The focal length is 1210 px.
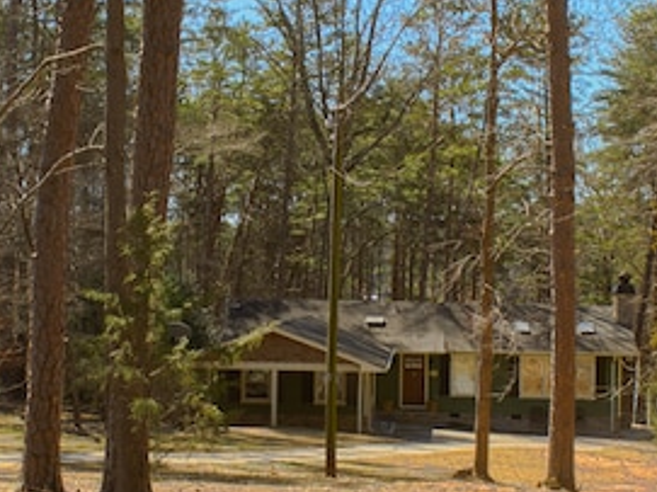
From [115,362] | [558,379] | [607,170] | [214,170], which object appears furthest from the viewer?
[214,170]

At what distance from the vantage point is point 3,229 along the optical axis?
915 inches

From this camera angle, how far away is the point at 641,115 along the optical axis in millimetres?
35041

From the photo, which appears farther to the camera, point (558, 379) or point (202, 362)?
point (558, 379)

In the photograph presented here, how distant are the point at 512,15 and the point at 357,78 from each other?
7.06m

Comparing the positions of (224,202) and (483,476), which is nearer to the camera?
(483,476)

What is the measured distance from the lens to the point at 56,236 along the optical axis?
38.1 feet

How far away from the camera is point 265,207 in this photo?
4489 cm

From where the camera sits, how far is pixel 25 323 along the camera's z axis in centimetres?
2866

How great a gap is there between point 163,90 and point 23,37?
78.5 feet

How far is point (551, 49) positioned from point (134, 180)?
8636 mm

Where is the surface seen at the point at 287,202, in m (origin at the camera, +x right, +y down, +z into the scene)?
(-1.45, -1.53, 42.25)

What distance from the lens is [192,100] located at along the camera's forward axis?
3955 centimetres

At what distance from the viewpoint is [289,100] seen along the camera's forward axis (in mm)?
40918

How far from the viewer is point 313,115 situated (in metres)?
29.9

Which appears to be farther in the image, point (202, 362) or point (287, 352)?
point (287, 352)

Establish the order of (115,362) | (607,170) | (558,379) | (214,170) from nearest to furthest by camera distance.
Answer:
(115,362) → (558,379) → (607,170) → (214,170)

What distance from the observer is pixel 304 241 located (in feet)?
158

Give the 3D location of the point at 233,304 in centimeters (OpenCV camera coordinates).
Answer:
(-308, 189, 3915)

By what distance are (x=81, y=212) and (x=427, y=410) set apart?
15631mm

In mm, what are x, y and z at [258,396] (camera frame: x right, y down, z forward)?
(-2243, 4783, 38408)

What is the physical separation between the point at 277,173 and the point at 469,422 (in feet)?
36.5

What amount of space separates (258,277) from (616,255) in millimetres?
13590
